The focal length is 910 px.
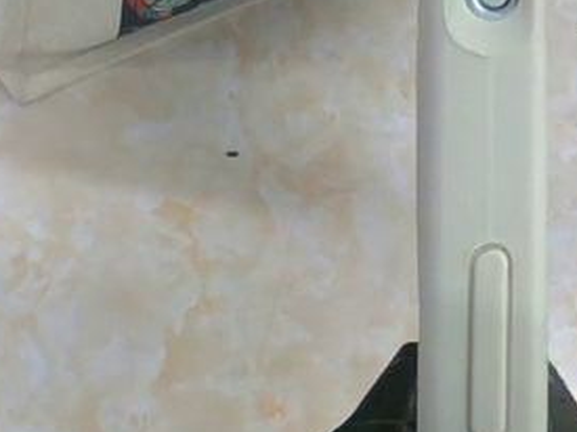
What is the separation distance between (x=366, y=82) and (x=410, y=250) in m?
0.109

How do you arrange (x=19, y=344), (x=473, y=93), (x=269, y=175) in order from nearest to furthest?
(x=473, y=93) → (x=19, y=344) → (x=269, y=175)

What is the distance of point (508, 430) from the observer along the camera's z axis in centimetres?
8.1

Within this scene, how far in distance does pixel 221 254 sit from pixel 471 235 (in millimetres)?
389

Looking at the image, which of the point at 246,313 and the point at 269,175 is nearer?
the point at 246,313

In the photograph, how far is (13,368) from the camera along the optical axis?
17.43 inches

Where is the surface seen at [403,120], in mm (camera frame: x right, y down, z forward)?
(66, -54, 509)

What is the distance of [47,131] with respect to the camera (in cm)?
50.6

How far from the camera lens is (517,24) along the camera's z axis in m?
0.088

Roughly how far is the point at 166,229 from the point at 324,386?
11.4cm

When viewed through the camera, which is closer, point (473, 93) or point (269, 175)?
point (473, 93)

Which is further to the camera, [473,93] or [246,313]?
[246,313]

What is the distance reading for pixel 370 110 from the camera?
51.3cm

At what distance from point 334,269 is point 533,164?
0.381 m

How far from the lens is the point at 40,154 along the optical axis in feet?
1.638

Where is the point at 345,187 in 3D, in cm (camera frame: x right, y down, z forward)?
(3.2, -1.5, 48.8)

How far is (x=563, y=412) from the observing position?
0.351ft

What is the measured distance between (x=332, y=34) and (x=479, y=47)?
459 mm

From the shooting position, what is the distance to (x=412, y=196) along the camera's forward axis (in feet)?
1.593

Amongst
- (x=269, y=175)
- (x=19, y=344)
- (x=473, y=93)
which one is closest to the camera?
(x=473, y=93)

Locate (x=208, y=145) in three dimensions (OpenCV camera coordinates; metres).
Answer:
(-0.039, -0.037, 0.501)

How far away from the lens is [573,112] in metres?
0.512
